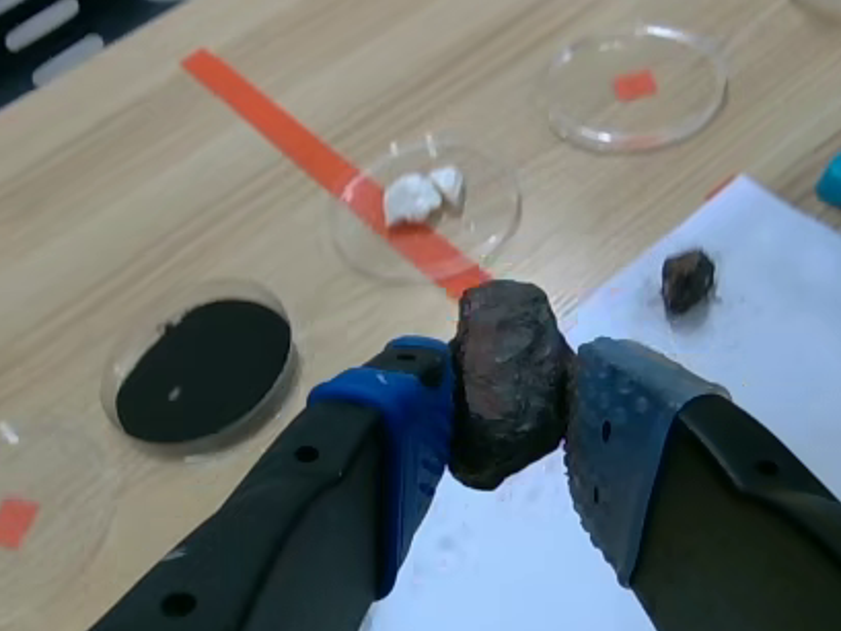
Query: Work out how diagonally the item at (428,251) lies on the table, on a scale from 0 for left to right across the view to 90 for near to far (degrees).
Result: 52
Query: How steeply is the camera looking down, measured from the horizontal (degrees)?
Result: 50
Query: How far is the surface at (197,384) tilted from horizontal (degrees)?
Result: 3
